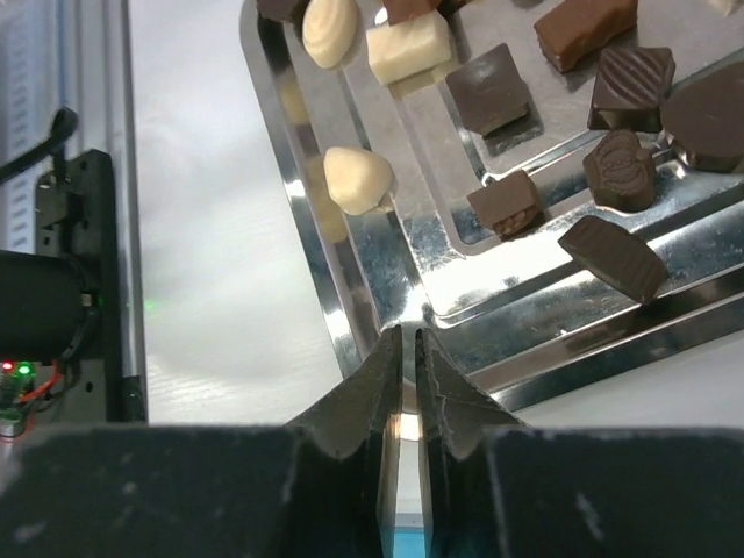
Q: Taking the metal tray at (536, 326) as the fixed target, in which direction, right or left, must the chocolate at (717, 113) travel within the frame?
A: left
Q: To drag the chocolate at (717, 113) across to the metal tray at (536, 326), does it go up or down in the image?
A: down
